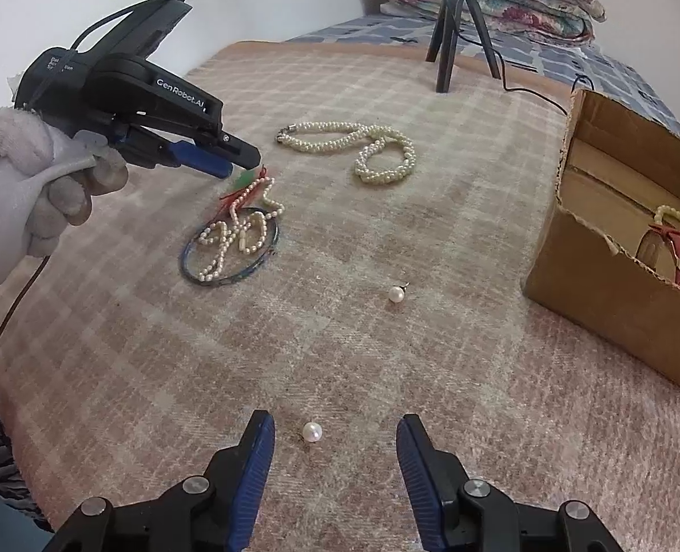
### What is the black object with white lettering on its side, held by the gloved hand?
It is a hand-held gripper labelled GenRobot.AI.

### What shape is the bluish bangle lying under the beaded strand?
The bangle is a round ring.

### Which is closest to the camera between the spot at <529, 164> and the pearl earring @ <397, 294>?
The pearl earring @ <397, 294>.

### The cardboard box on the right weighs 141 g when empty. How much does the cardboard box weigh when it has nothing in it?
The empty cardboard box weighs 141 g.

### Give the depth of the spot at <263, 28> relative to the camera.
Roughly 69.3 cm.

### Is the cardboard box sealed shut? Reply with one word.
No

